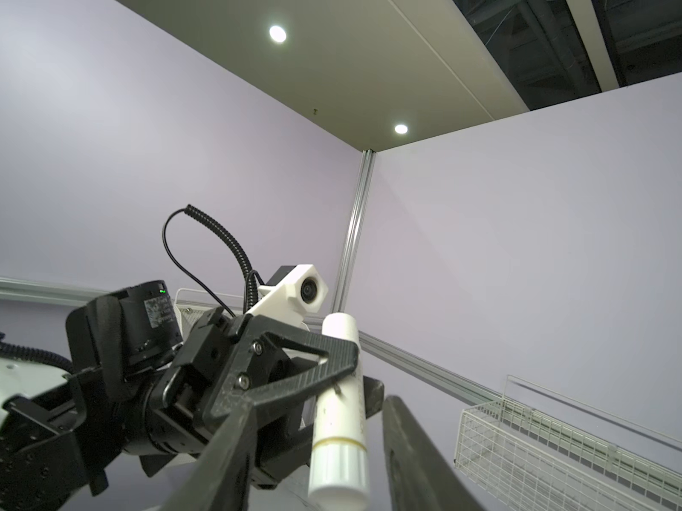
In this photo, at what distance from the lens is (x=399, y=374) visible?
749 millimetres

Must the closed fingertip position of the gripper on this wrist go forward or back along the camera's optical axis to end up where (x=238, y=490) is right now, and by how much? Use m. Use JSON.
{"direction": "back", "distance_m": 0.019}

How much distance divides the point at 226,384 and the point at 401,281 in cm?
68.1

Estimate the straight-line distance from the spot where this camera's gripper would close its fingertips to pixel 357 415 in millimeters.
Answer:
47

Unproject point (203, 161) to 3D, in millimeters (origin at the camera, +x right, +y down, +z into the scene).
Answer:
(-333, -212, 660)

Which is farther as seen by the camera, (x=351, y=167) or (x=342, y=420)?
(x=351, y=167)

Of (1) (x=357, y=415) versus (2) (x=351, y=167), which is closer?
(1) (x=357, y=415)

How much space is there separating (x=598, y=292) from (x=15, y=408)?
2.339ft

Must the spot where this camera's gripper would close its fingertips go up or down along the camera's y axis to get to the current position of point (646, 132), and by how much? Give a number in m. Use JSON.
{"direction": "up", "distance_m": 0.231}

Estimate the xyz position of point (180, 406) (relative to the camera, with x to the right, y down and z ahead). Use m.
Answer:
(-0.086, 0.075, 0.148)

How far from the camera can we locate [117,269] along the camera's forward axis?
56.8 centimetres

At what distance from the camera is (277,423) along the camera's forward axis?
174mm

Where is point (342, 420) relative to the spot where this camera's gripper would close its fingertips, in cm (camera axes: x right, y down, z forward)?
(0.8, 2.0, 3.5)

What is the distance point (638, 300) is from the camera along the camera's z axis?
466 millimetres

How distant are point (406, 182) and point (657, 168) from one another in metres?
0.48

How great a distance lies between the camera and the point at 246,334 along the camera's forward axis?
0.577 feet

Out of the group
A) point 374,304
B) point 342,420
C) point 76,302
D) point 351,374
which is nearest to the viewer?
point 342,420

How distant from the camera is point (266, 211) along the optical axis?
2.543ft

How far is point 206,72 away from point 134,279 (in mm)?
479

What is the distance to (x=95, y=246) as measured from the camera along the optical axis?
1.777ft

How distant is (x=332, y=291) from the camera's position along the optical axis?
94.8 cm

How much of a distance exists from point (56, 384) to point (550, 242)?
0.71 meters

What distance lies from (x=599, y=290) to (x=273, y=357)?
1.834 feet

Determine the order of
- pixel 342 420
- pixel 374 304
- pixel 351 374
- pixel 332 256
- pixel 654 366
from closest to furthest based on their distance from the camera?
1. pixel 342 420
2. pixel 351 374
3. pixel 654 366
4. pixel 374 304
5. pixel 332 256

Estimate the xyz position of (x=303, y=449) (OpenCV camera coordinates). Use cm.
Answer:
(-2.1, 10.0, 16.0)

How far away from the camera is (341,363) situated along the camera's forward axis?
14.5cm
